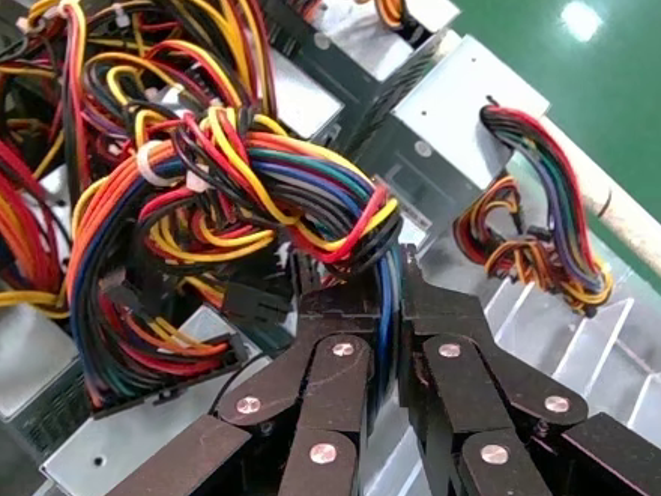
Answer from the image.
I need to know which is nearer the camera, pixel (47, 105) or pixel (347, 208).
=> pixel (347, 208)
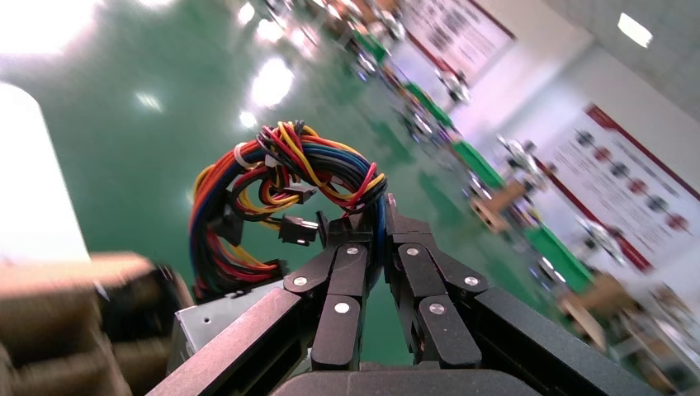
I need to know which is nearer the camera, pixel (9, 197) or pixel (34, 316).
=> pixel (34, 316)
